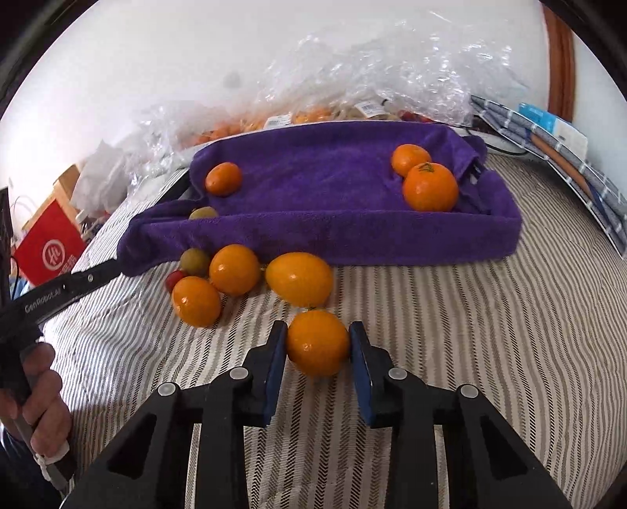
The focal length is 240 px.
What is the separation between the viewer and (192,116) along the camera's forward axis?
13.13 inches

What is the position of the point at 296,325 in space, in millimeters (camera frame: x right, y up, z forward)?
(-10, -27, 108)

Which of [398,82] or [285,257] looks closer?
[285,257]

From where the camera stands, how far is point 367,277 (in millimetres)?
154

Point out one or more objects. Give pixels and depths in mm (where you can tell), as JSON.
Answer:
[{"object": "big oval fruit", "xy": [300, 279], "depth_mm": 130}, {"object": "yellow-green fruit", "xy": [204, 213]}, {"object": "bedspread", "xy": [470, 333], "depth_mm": 115}, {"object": "orange", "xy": [318, 342], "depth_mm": 99}]

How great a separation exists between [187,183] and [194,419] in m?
0.27

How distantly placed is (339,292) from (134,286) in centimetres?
19.6

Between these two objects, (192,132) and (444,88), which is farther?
(192,132)

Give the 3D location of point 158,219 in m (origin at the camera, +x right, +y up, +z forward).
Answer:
(-0.154, 0.045, 0.192)

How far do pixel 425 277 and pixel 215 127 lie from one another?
1.494 ft

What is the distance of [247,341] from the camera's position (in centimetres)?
13.5

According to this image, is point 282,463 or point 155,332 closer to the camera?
point 282,463

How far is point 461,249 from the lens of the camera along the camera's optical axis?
0.14 m

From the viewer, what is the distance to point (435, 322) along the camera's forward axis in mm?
125

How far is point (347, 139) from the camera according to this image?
27.9 cm

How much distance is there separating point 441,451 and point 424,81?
43.0cm

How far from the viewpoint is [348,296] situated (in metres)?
0.15

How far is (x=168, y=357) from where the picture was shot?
13.2 centimetres
